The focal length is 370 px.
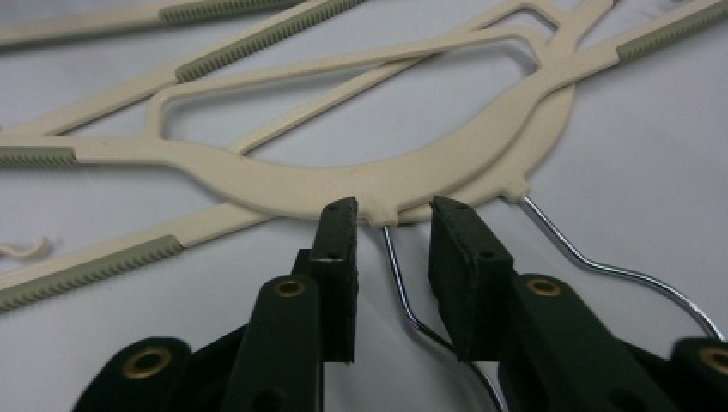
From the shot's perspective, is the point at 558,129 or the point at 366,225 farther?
the point at 558,129

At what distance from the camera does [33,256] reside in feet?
0.397

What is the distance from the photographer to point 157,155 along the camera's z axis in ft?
0.430

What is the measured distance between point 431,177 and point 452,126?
2.9 cm

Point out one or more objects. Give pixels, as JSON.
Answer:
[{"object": "thin metal wire hook", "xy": [402, 287]}]

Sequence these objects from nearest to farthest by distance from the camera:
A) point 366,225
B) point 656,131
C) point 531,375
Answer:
point 531,375, point 366,225, point 656,131

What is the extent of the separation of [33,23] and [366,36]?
156 millimetres

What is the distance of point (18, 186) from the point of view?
133mm

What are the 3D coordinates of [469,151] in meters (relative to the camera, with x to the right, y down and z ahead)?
(0.036, -0.018, 0.127)

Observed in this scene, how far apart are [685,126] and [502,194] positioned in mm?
75

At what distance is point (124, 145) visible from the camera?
0.441ft

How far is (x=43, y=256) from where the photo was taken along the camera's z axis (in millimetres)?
121

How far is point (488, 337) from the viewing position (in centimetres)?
7.2

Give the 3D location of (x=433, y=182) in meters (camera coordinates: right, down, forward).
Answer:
(0.022, -0.007, 0.117)

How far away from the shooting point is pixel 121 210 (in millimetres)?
127

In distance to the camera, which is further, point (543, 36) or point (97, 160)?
point (543, 36)

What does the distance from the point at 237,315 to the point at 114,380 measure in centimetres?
5.4

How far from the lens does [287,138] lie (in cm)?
13.8
